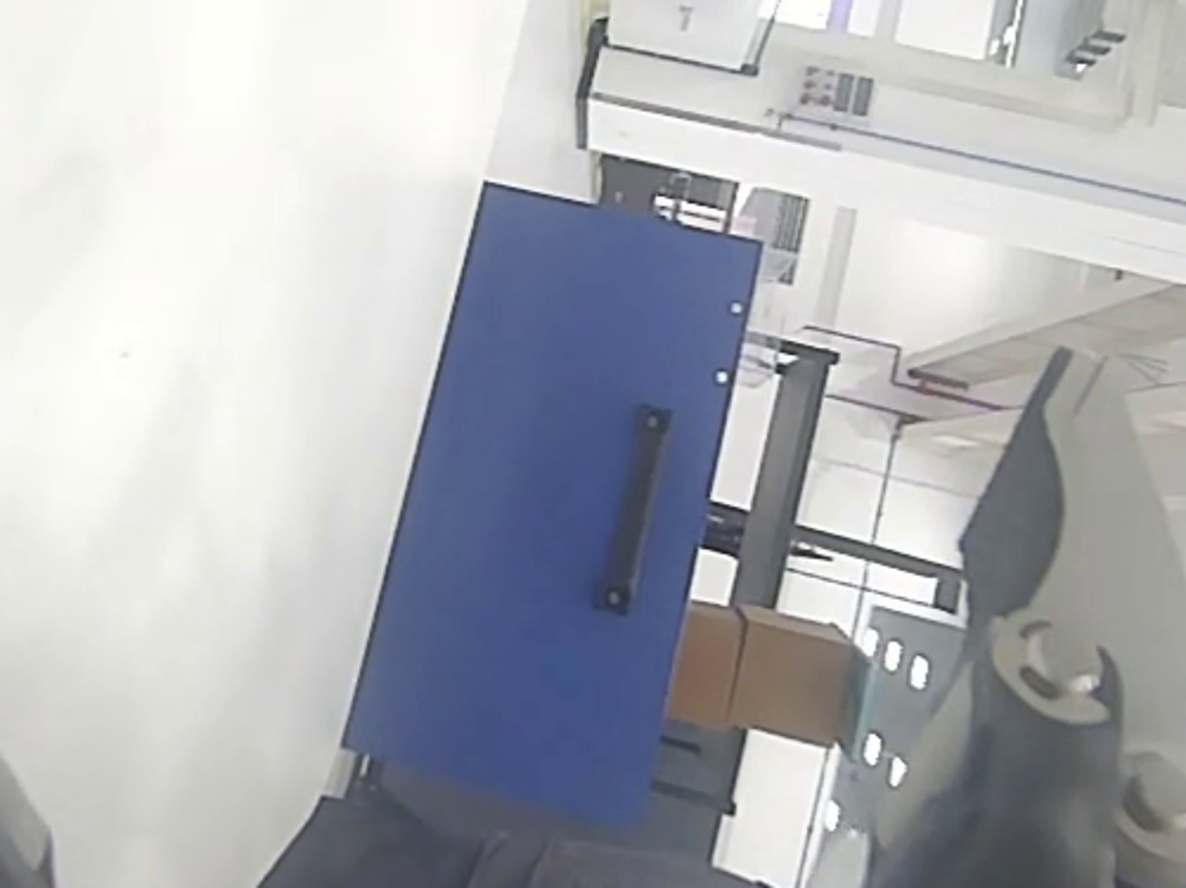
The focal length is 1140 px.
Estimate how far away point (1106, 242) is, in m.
5.843
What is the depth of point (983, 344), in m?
7.330
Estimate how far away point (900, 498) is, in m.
7.459
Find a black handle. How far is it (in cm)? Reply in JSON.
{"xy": [654, 420], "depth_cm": 76.8}
